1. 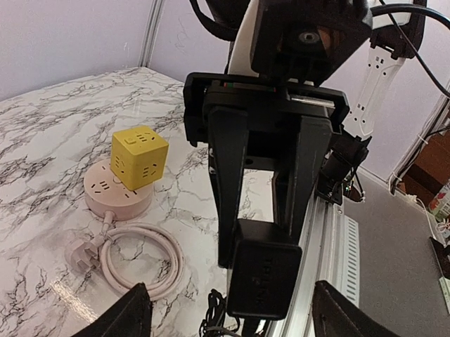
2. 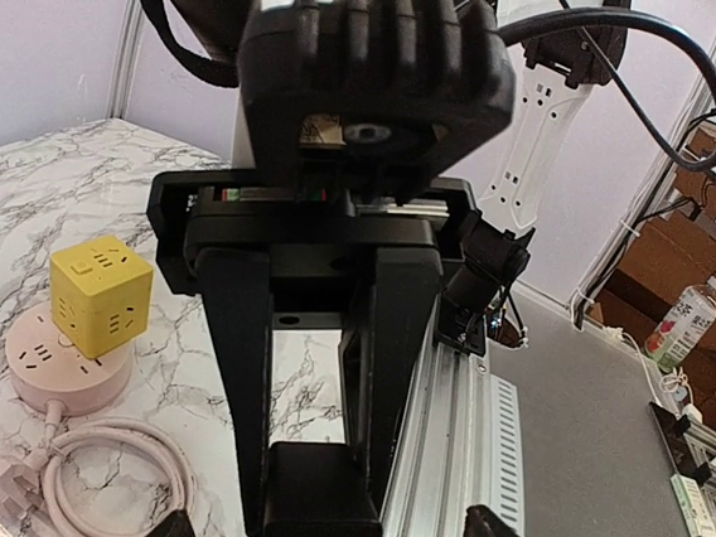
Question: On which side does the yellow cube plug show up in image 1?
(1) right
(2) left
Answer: 2

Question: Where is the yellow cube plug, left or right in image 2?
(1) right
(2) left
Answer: 2

